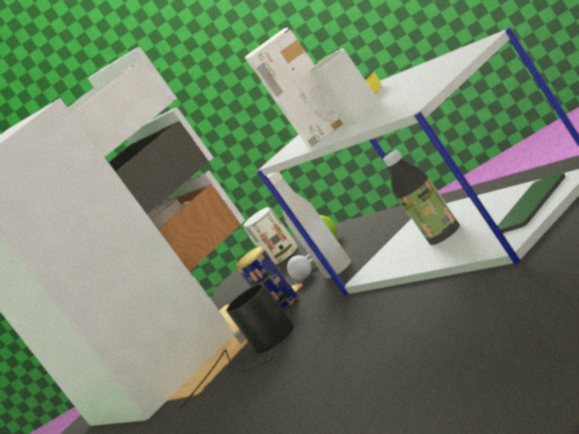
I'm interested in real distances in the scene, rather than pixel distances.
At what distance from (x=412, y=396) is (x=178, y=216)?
92.5cm

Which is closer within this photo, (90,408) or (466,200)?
(466,200)

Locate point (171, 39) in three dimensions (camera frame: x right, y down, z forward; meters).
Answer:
(-0.490, -0.737, 5.574)

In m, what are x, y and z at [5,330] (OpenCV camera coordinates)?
(-1.301, 0.521, 6.166)

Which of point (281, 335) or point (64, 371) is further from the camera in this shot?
point (64, 371)

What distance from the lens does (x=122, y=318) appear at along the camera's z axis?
2541 millimetres

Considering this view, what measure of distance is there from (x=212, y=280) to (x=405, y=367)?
399.2 centimetres

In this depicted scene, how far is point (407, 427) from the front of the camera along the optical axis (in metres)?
1.787

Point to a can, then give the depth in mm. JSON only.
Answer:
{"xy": [267, 275], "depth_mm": 2576}

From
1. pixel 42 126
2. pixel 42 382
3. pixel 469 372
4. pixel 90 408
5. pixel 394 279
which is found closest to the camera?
pixel 469 372

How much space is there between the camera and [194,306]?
2630 millimetres

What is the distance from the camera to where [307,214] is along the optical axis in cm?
257.3

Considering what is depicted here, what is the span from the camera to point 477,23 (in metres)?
5.372

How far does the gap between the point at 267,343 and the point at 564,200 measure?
625mm

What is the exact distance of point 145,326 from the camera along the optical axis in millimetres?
2564

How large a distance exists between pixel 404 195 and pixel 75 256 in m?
0.641

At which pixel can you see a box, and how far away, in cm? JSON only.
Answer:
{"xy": [292, 85], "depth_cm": 225.3}

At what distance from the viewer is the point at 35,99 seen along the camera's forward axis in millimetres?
5751

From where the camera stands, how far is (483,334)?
189.8 cm
